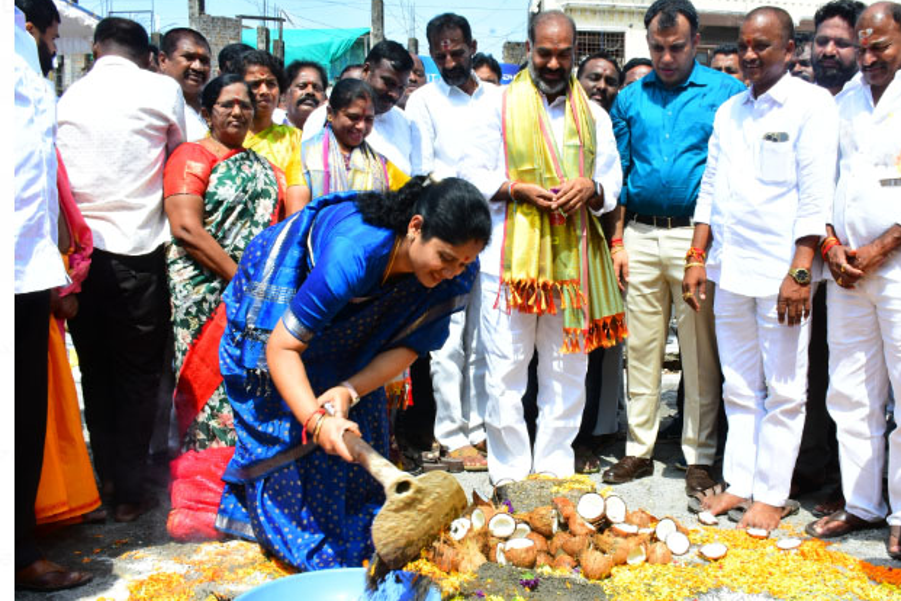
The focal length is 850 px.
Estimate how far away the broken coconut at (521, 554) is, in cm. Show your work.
Opposite edges: (504, 552), (538, 552)
Real span ~ 12.9 cm
Span in pixels = 538 - 504 = 34 px
Depth = focal length * real span / span in pixels = 850 * 12.9 / 34 = 322.5 cm
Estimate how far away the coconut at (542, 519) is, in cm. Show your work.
Opposite edges: (548, 505), (548, 537)
Real span ~ 13.1 cm
Span in pixels = 537 - 505 = 32 px
Depth = focal length * real span / span in pixels = 850 * 13.1 / 32 = 348.0 cm
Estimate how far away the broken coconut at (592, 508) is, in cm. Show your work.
Opposite edges: (592, 492), (592, 524)
Real span ~ 13.7 cm
Span in pixels = 524 - 492 = 32 px
Depth = focal length * real span / span in pixels = 850 * 13.7 / 32 = 363.9 cm
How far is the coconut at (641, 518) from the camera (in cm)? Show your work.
Opposite edges: (627, 513), (654, 524)
Real span ~ 12.6 cm
Span in pixels = sqrt((654 - 627)**2 + (524 - 513)**2) = 29 px
Depth = focal length * real span / span in pixels = 850 * 12.6 / 29 = 369.3 cm
